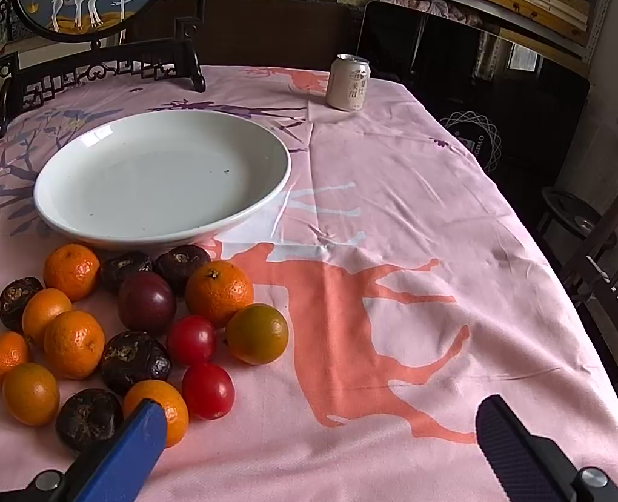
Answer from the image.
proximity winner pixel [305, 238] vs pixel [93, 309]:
Pixel [93, 309]
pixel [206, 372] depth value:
0.187 meters
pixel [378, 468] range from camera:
0.171 meters
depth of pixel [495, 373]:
0.229 meters
